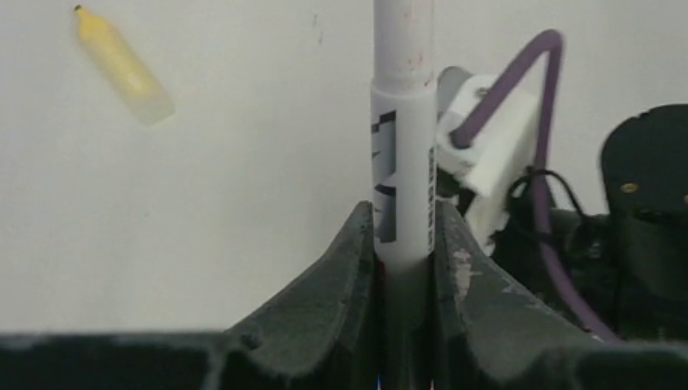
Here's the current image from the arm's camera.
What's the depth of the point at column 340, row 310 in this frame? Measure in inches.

3

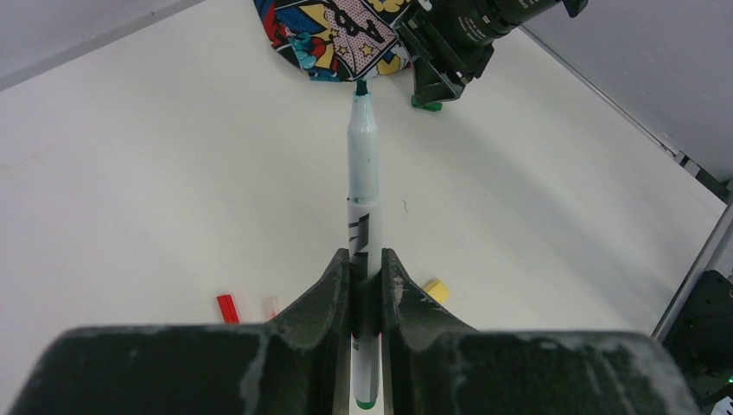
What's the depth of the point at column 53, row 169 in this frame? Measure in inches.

15

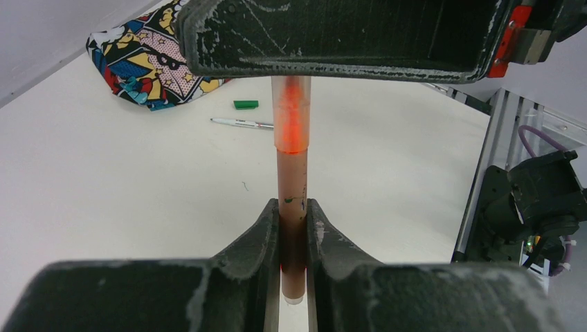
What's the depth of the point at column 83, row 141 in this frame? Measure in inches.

18

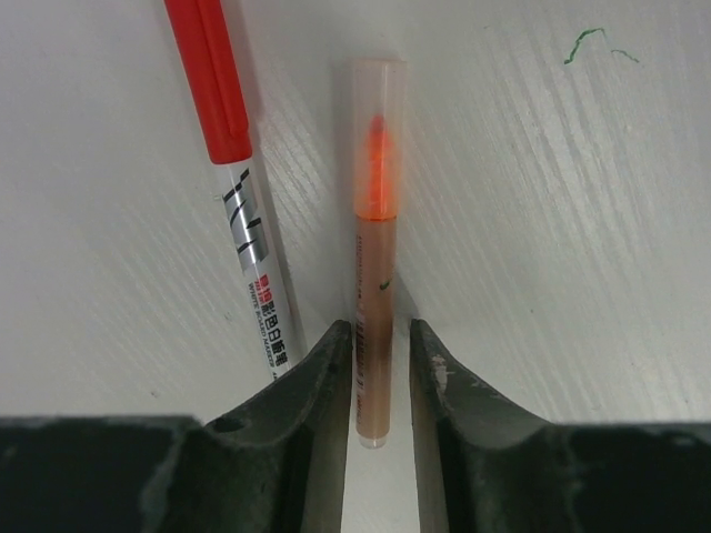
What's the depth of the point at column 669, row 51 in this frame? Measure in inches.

4

